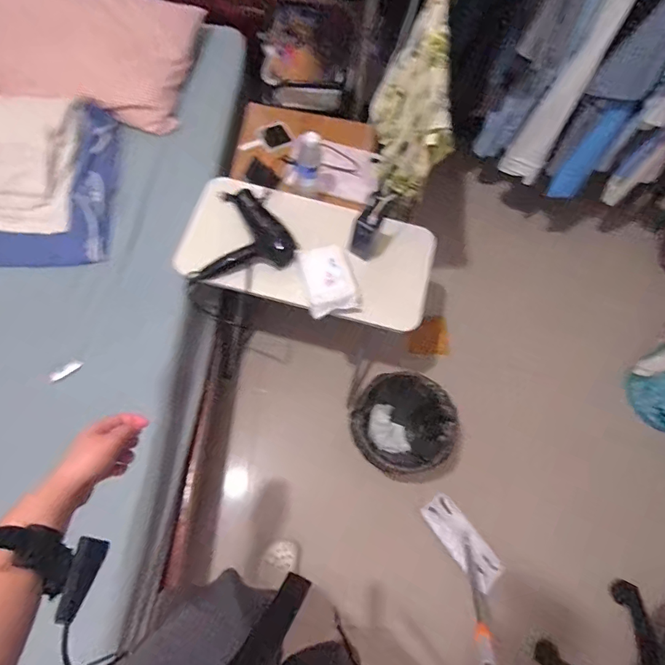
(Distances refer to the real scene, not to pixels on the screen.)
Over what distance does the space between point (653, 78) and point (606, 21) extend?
0.181 metres

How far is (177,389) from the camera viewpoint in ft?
3.435

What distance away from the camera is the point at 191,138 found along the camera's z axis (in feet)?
4.007

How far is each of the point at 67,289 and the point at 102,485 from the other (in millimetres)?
467

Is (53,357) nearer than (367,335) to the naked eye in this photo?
Yes

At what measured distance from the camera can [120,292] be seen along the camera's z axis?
1076mm

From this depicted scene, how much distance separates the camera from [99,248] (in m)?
1.047

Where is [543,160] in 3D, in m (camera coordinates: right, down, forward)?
(0.660, -0.537, 1.395)

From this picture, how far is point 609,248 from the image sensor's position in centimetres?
180.9

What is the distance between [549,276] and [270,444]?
137.0cm

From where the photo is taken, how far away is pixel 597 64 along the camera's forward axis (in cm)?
110.6

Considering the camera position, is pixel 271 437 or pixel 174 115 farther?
pixel 271 437

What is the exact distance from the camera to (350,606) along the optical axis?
1.319m

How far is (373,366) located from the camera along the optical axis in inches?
57.92

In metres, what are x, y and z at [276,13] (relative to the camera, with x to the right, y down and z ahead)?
(-0.159, -0.900, 1.258)

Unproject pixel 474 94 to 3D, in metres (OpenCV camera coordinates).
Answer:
(0.452, -0.754, 1.416)

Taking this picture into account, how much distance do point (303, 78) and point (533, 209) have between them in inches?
43.43

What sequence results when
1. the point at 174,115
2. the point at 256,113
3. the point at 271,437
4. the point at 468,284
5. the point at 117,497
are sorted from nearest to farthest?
the point at 117,497
the point at 174,115
the point at 256,113
the point at 271,437
the point at 468,284

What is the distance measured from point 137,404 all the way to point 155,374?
0.287ft

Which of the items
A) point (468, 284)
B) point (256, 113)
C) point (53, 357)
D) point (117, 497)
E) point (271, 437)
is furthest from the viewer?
point (468, 284)

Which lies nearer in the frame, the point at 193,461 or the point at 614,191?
the point at 193,461

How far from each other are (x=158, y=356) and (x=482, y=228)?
1.459 meters

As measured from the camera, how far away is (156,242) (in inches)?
44.36
